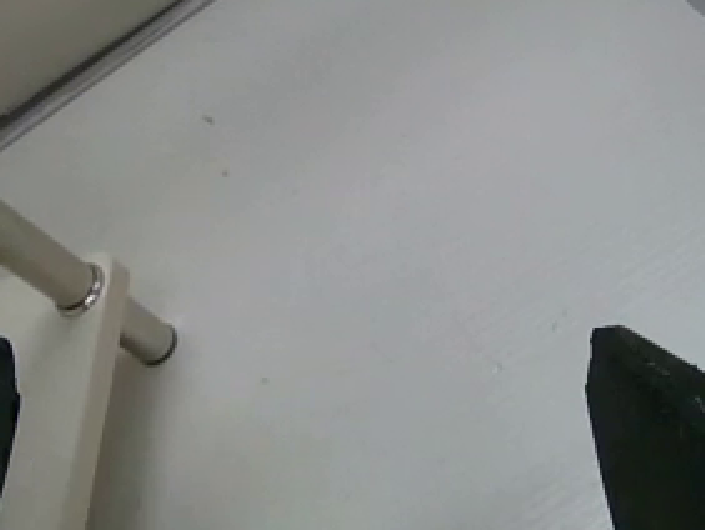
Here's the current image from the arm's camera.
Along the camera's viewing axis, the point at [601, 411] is 14cm out.
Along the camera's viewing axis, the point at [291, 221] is 55cm out.
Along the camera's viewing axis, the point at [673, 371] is 12cm out.
